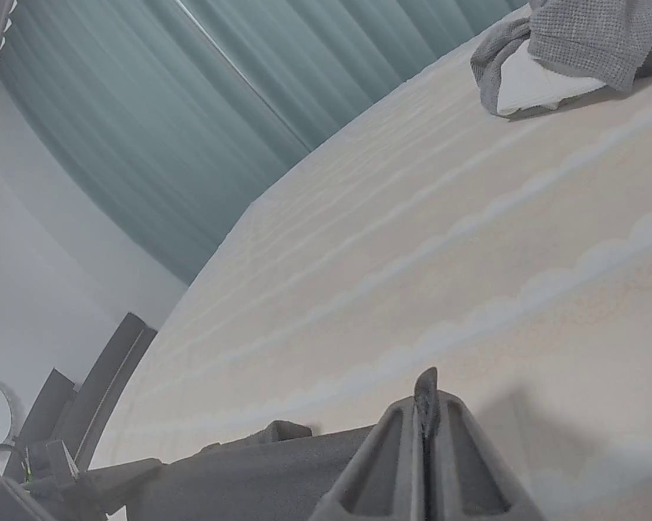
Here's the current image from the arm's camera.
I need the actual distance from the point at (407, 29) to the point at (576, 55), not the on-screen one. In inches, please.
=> Roughly 51.4 inches
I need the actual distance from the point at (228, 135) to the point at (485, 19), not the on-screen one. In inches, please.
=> Roughly 55.9 inches
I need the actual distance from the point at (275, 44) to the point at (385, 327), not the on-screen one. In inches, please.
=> Roughly 60.9 inches
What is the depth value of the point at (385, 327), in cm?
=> Roughly 17.9 centimeters
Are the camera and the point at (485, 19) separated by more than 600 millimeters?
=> Yes
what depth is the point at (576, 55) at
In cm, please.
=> Roughly 13.8 centimeters
